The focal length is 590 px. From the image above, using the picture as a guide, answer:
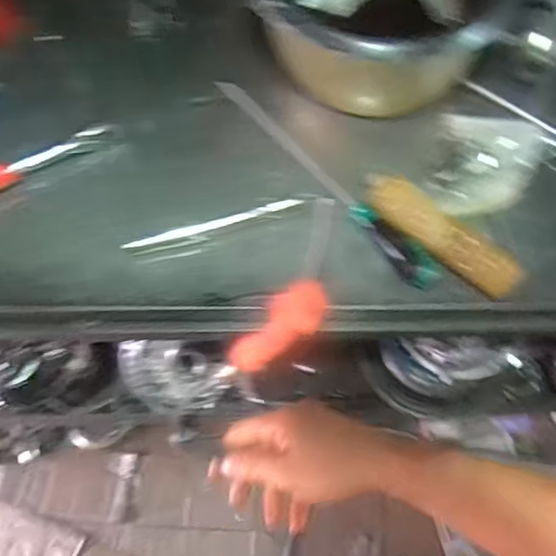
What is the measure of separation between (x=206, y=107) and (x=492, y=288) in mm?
426

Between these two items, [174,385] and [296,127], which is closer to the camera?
[296,127]

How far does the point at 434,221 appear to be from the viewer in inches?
23.95

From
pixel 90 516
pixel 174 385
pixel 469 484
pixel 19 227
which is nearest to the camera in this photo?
pixel 469 484

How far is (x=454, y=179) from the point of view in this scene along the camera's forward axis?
0.653 metres

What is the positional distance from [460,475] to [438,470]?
15 mm

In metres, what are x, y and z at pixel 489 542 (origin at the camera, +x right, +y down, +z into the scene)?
(0.146, 0.183, 0.385)

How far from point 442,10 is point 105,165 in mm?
419

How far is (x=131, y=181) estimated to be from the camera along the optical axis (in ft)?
2.380

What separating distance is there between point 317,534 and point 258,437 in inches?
37.36

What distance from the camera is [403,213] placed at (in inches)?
24.02

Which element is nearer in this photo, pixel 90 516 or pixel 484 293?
pixel 484 293

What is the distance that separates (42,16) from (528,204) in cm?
62.4

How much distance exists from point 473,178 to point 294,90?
25.0 cm

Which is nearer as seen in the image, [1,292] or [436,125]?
[1,292]

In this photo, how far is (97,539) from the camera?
131.0 centimetres

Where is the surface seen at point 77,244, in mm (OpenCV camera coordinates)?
(-205, -34, 656)

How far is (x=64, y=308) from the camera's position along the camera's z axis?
634mm

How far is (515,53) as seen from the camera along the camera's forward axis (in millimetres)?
700

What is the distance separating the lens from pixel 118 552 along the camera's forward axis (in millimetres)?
1298

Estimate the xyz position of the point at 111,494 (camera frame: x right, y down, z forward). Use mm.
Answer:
(-359, 479, 1346)

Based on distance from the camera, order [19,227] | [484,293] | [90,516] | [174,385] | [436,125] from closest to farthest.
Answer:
1. [484,293]
2. [19,227]
3. [436,125]
4. [174,385]
5. [90,516]

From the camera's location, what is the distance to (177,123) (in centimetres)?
76.8
